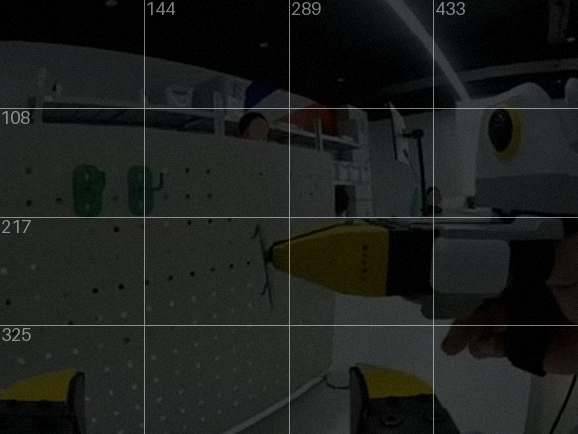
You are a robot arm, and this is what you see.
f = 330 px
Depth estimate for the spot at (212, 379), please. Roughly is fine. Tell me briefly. 34 cm from the camera.
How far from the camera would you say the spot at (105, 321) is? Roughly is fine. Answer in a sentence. I'd estimate 24 cm.
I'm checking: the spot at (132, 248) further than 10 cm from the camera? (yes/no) yes
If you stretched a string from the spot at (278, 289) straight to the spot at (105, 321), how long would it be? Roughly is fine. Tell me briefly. About 23 cm.
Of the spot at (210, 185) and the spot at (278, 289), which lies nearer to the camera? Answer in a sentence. The spot at (210, 185) is closer.
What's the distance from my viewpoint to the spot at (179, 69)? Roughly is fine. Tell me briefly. Around 303 cm.
